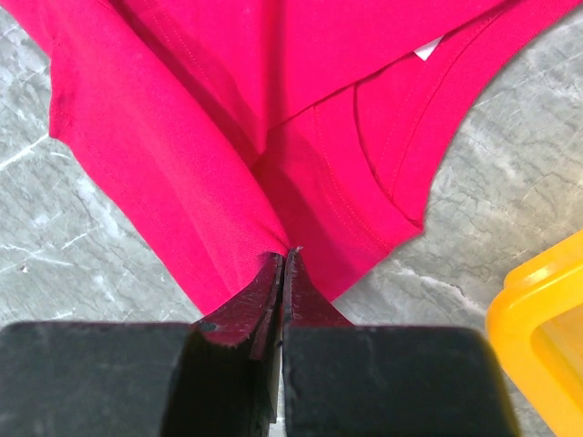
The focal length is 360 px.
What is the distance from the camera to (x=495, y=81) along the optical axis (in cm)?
16.1

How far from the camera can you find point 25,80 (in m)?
0.25

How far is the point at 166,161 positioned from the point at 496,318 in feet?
0.57

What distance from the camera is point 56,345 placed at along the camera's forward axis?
3.3 cm

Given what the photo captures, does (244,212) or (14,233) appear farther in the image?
(14,233)

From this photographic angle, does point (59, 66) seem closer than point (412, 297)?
No

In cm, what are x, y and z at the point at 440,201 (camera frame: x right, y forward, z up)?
(7.0, 17.7, 0.7)

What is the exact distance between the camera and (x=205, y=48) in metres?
0.20

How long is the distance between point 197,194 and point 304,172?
0.190 feet

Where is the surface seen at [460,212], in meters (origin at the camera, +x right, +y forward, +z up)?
(0.080, 0.175, 0.002)

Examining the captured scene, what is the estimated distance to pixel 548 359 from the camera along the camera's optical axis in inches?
4.82

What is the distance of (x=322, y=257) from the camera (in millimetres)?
198

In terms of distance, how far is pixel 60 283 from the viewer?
275 millimetres

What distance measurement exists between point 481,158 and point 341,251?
82 mm

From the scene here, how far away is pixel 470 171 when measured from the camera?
0.560ft

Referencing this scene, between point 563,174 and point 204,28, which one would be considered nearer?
point 563,174

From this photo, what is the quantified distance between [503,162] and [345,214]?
0.08 m
